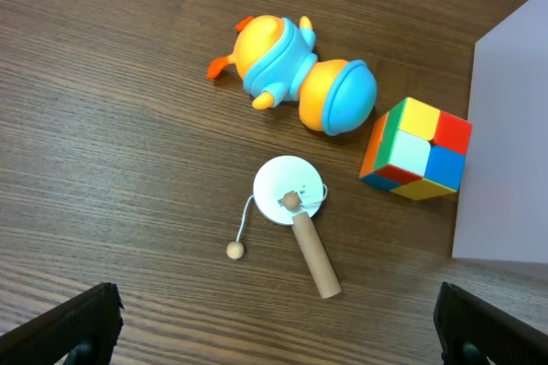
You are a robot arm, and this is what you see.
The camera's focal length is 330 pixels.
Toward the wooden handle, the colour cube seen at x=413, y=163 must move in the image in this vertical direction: down.
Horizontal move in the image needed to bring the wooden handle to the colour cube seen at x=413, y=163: right.
